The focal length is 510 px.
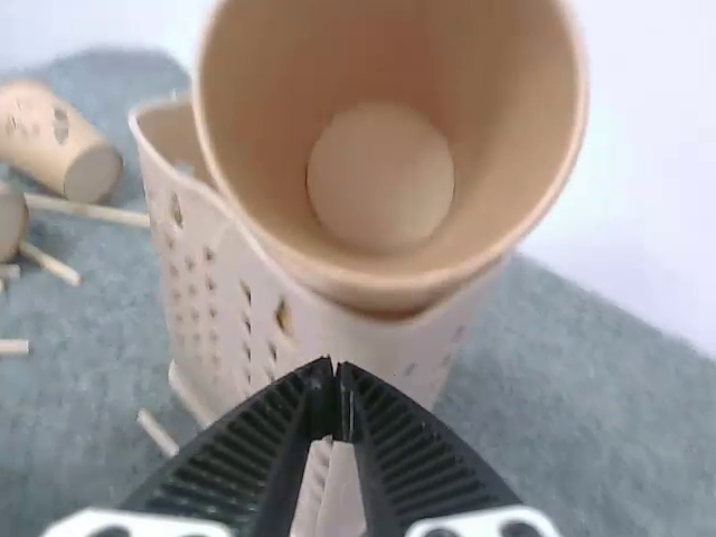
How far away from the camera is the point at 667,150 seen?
33.6cm

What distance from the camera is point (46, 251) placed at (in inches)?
15.15

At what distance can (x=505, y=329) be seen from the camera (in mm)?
366

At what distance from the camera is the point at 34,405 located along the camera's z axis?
296 mm

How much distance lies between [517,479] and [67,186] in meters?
0.387

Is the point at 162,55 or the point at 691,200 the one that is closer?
the point at 691,200

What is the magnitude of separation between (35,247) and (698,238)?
0.480 metres

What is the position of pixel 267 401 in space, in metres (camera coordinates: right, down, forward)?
(-0.018, 0.029, 0.106)

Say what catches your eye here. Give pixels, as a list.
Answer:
- basket wall [225,303]

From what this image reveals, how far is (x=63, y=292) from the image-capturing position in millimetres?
359

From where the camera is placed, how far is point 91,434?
287 mm

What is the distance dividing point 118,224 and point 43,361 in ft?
0.444

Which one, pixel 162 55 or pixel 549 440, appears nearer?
pixel 549 440

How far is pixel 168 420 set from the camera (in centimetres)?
29.9

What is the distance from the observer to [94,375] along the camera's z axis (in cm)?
31.5

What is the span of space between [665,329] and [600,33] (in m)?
0.223

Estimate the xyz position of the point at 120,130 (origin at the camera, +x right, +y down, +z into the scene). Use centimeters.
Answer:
(-23.1, -13.2, 50.3)

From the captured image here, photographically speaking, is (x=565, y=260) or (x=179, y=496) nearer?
(x=179, y=496)
